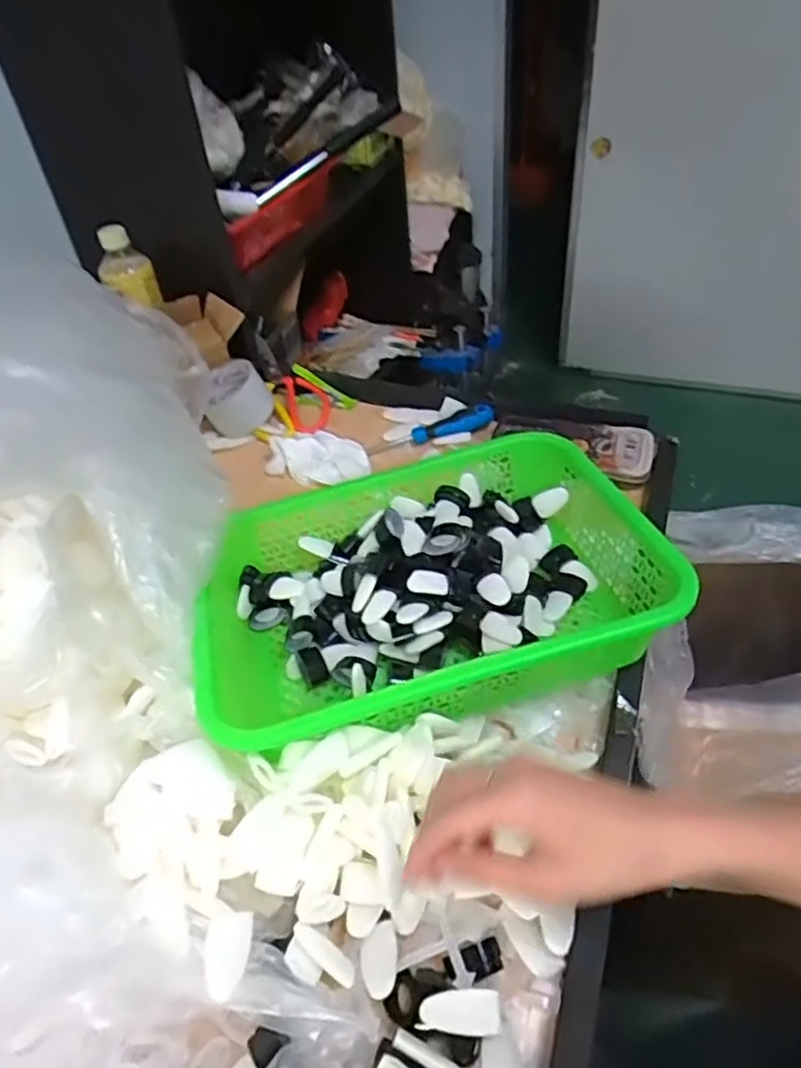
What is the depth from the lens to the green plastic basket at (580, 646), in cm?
55.2
